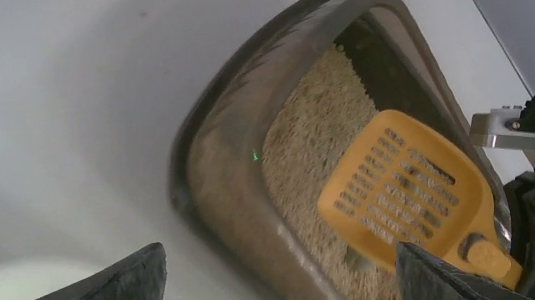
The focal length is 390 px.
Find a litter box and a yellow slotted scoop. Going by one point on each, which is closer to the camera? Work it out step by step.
Litter box: pixel (218, 192), depth ≈ 23.6 cm
Yellow slotted scoop: pixel (404, 185), depth ≈ 29.4 cm
Comparison: 23.6 < 29.4
Closer to the camera: litter box
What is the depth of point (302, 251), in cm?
24.2
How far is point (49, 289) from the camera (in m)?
0.254
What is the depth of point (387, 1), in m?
0.290
